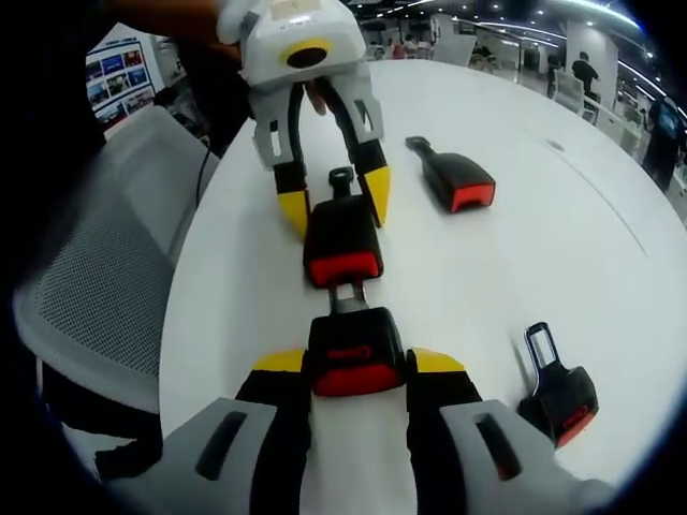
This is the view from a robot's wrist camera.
### In this image, is the spot at 466,334 over 51 millimeters away from the camera? Write 1 for yes and 0 for no.
1

### Which is nearer to the camera, would you say: the spot at 391,333 or the spot at 176,227?
spot at 391,333

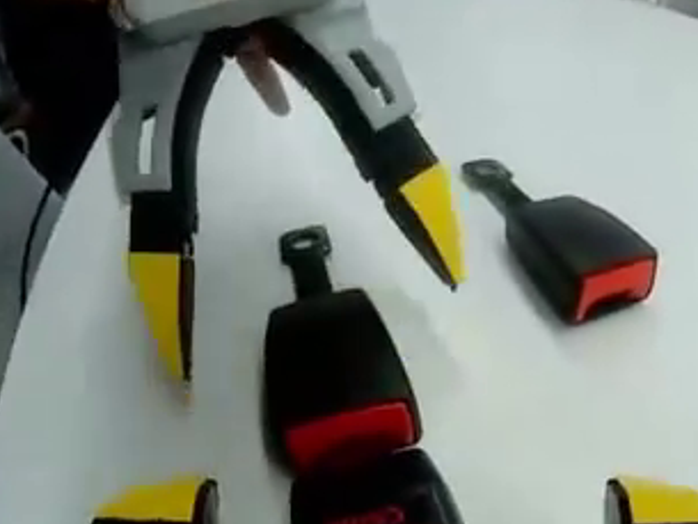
### In this image, is the spot at 438,415 over 100 millimeters away from the camera? Write 1 for yes and 0 for no.
1

### Which is nearer to the camera, would you say: the spot at 21,275 or the spot at 516,348?
spot at 516,348

